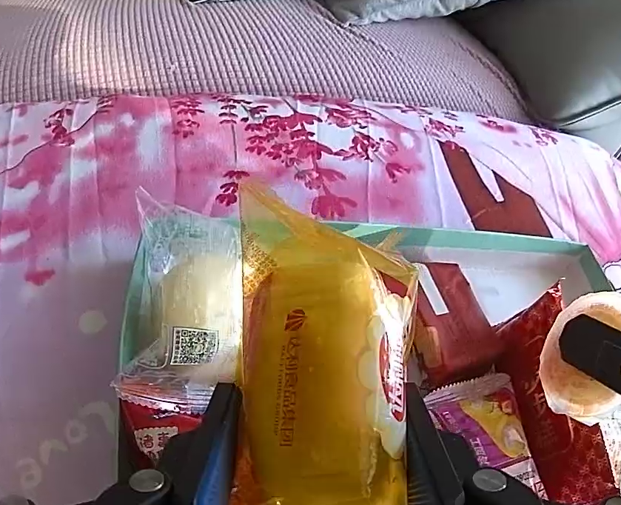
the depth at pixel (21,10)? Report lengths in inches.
15.1 in.

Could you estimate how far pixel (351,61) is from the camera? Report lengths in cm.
Roughly 41.5 cm from the viewpoint.

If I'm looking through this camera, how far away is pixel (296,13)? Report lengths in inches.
Roughly 17.5 in from the viewpoint.

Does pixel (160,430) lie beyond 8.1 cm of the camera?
yes

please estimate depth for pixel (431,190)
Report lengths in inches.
About 12.6 in.

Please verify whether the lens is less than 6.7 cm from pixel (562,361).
no

